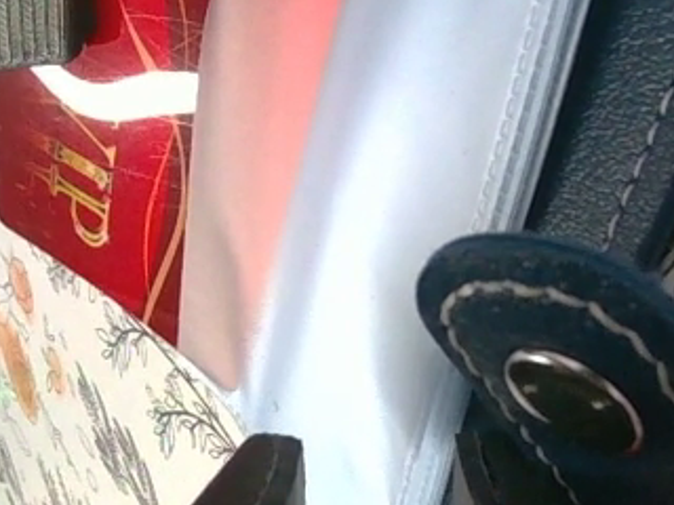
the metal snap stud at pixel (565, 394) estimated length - 1.3 cm
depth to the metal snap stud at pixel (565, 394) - 7.5 cm
